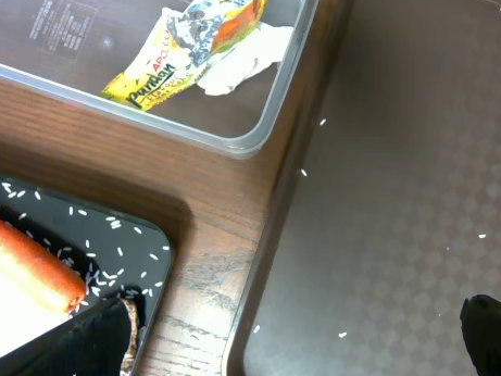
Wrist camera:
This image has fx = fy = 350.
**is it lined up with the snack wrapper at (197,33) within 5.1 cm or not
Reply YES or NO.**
NO

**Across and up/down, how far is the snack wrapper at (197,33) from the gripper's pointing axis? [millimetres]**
Shift 73 mm left and 63 mm up.

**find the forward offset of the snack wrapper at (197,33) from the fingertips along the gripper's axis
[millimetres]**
Estimated 210 mm.

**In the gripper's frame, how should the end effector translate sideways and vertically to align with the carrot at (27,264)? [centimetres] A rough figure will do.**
Go 19 cm left and 8 cm down.

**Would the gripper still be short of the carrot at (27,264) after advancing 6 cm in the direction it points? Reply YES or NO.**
YES

